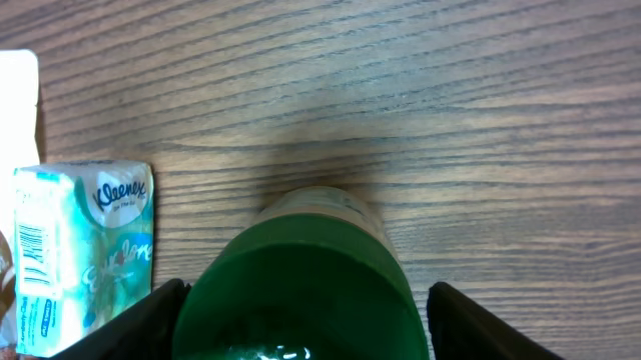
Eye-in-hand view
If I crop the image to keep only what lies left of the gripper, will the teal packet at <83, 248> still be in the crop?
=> yes
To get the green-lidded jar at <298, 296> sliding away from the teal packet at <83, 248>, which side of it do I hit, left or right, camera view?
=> left
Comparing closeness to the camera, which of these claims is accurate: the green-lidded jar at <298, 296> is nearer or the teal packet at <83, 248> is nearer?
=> the green-lidded jar is nearer
